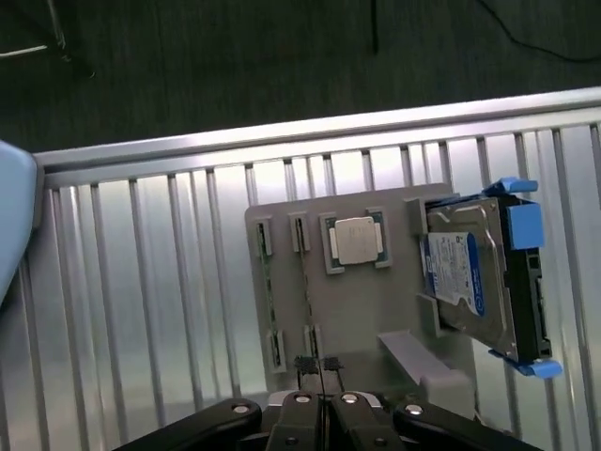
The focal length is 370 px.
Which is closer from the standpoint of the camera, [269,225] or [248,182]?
[269,225]

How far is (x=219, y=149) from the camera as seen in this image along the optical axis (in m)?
0.382

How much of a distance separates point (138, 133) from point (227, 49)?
1.330 ft

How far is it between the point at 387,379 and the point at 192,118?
3.525 ft

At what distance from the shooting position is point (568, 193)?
1.246ft

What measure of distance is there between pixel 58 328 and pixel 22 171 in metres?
0.158

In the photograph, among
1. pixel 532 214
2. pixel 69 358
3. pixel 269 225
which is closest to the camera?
pixel 532 214

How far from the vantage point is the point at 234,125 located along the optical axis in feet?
3.955

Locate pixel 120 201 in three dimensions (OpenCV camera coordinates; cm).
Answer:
(-18.2, -2.9, 37.5)

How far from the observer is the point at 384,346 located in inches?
13.63

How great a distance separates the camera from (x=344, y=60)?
122.7cm

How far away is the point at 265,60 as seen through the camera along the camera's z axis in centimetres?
122.0

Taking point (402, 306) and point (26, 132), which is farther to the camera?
point (26, 132)

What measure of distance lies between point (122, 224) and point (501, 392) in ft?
1.390

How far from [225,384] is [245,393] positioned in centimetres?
2.2

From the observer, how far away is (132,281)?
373mm

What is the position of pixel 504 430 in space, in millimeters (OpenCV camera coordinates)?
(209, 205, 372)

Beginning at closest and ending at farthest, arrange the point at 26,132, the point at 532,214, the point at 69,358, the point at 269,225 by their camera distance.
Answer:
1. the point at 532,214
2. the point at 269,225
3. the point at 69,358
4. the point at 26,132

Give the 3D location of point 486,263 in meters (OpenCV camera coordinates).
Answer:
(0.122, 0.022, 0.239)

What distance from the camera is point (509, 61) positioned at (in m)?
1.247

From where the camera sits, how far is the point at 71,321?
373mm

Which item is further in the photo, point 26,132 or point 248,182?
point 26,132

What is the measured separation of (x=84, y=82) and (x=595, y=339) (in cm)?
144.1
